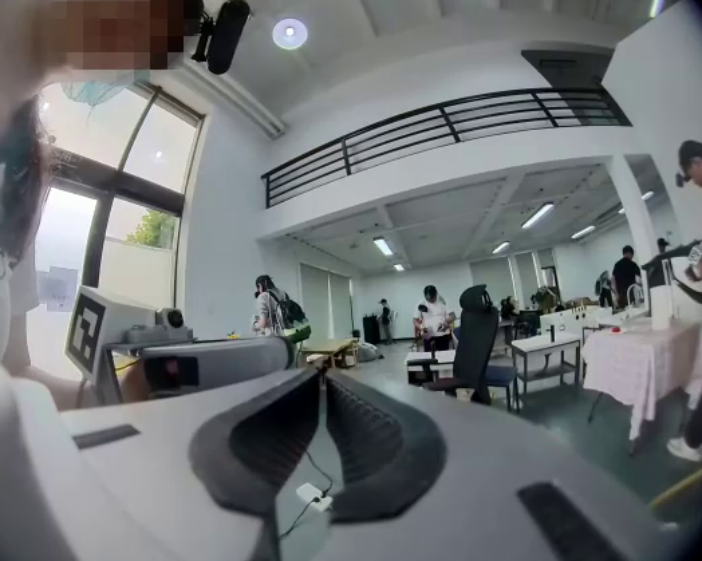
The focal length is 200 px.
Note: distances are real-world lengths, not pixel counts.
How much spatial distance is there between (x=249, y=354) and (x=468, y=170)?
2.68 m

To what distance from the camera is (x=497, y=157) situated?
73.35 inches

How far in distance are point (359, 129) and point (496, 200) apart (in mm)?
2462

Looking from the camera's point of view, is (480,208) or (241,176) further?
(480,208)

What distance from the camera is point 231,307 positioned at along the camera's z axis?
2416mm

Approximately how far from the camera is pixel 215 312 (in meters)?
2.17

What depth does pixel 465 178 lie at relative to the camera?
2.07 m

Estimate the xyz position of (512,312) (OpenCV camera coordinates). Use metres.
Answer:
(3.664, 0.737, 4.019)

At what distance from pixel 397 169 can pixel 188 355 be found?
2.69 m

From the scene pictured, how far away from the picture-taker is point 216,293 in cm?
221.8

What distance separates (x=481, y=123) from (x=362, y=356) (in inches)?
199.44

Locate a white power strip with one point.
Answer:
[310,496]

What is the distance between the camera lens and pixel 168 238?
1.94 meters

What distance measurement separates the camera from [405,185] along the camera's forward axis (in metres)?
2.26

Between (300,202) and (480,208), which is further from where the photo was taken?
(480,208)

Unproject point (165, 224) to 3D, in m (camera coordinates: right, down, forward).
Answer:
(-2.341, -0.715, 1.902)

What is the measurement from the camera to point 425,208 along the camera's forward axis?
3173 mm

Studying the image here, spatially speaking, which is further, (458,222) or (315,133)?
(458,222)
